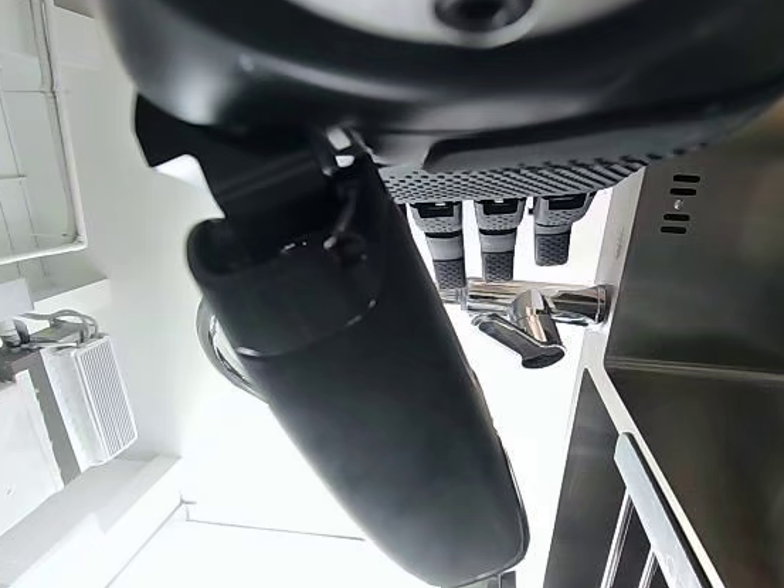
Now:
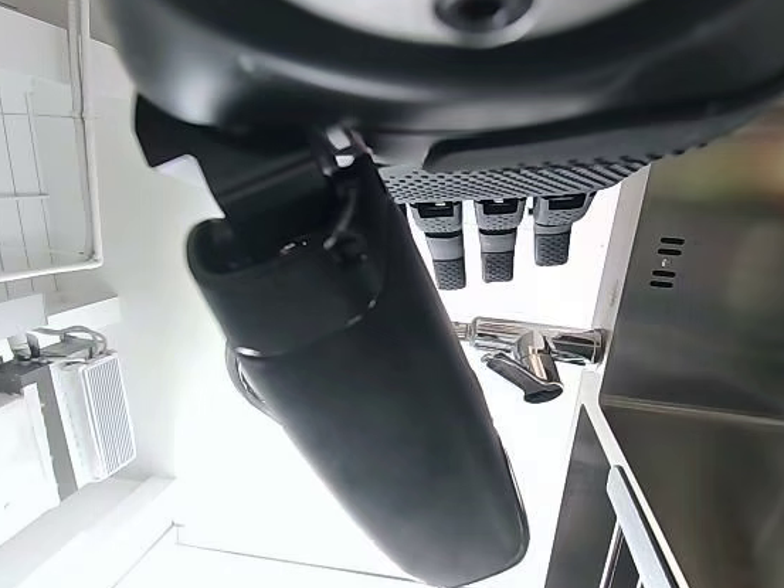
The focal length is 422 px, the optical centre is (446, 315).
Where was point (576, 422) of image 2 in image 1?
[579, 387]
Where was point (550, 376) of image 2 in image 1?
[550, 338]
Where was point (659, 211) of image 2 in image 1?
hidden
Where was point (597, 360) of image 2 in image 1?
[601, 319]
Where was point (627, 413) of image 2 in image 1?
[635, 375]
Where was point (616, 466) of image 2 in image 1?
[624, 434]
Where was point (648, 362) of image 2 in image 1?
[657, 319]
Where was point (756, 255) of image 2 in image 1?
[779, 195]
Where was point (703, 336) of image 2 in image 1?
[718, 289]
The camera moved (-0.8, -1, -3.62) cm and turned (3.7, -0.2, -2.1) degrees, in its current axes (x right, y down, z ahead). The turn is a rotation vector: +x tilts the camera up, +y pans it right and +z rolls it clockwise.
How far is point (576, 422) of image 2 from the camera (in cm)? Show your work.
Same point in image 1: (579, 387)
Lens distortion: small
With the camera's turn undone = (579, 387) rotated by (-3.7, 0.2, 2.1) degrees = (579, 420)
Parallax in x = 579 - 576 = 3 px, too small to triangulate
Depth ~ 46.8 cm
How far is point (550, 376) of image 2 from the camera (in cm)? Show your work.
Same point in image 1: (550, 338)
Lens distortion: small
With the camera's turn undone = (550, 338) rotated by (-3.7, 0.2, 2.1) degrees = (551, 369)
Parallax in y = 369 - 376 = -7 px, too small to triangulate
Depth ~ 42.7 cm
